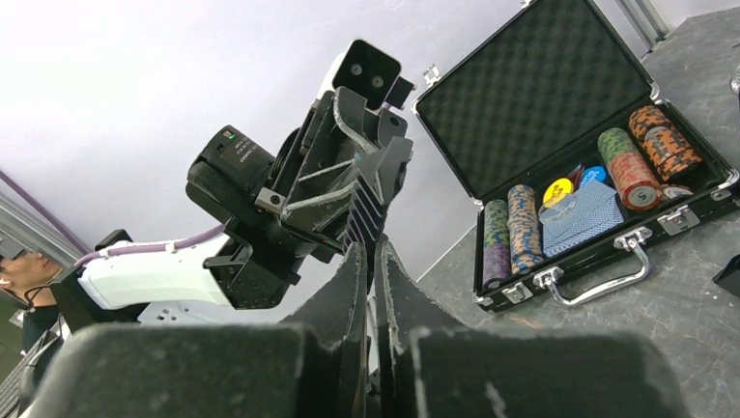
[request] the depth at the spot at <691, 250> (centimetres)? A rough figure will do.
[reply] 39
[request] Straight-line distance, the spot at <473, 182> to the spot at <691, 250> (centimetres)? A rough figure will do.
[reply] 34
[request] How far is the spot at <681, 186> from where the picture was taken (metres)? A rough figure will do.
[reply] 0.42
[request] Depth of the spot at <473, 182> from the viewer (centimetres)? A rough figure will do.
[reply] 69
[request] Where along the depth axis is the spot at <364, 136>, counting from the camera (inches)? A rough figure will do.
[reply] 9
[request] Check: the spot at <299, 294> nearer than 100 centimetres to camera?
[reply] Yes
